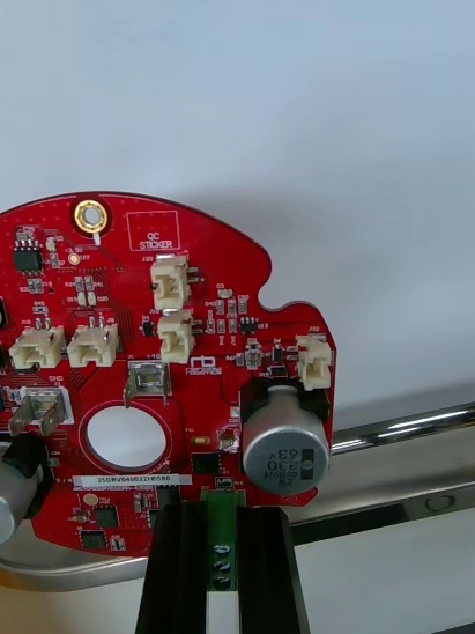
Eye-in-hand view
farther item, the point at [132, 562] vs the point at [49, 5]	point at [132, 562]
the point at [57, 192] or the point at [103, 302] farther away	point at [57, 192]
depth of the point at [378, 478] (centimetres)	17
estimated depth of the point at [101, 154] (centimetres)	13
Distance (the point at [49, 5], the point at [132, 562]) (centimetres)	17
point-to-point distance the point at [103, 302]–the point at [101, 154] (centimetres)	6
camera-to-point at [390, 127] distance (centimetres)	14
